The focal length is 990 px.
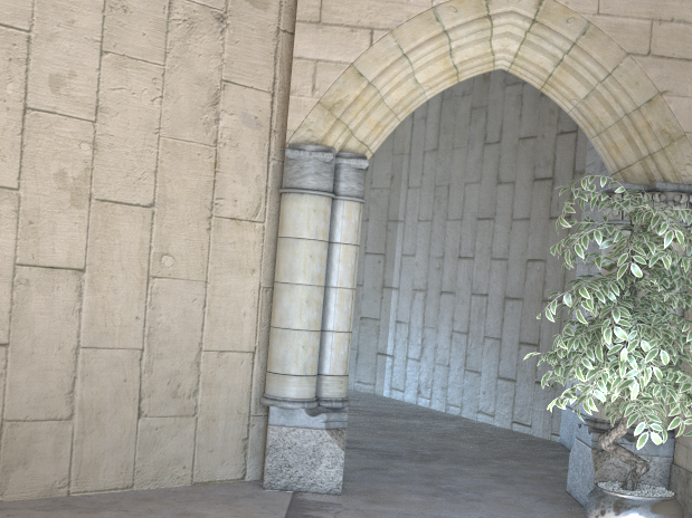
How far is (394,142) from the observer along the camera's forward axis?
1018 cm

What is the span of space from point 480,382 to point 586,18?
4.15 metres

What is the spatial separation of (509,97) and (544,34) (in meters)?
3.49

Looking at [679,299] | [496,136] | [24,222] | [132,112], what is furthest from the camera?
[496,136]

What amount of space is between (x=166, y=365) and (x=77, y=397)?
18.6 inches

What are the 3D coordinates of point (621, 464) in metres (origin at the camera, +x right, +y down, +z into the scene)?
(1.41, 1.06, 4.99)

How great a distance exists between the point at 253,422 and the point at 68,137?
5.70ft

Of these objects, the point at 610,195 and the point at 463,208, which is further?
the point at 463,208

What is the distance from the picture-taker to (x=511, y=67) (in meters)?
5.32

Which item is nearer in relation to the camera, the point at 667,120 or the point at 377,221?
the point at 667,120

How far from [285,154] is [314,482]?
1673 millimetres

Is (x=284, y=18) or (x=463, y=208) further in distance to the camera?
(x=463, y=208)

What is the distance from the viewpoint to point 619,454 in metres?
4.04

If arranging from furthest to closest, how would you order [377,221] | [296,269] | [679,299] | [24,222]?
[377,221], [296,269], [24,222], [679,299]

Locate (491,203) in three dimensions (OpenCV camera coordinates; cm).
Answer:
(127, -48, 867)

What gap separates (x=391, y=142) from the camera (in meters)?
10.2

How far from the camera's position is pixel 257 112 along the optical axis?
516cm

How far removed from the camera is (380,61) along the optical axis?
5122mm

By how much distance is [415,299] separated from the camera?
31.5ft

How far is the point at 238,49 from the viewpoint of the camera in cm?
507

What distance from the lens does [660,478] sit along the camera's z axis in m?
4.98

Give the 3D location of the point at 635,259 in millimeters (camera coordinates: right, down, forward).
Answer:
(1103, 2, 3739)

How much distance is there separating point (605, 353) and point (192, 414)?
214 cm
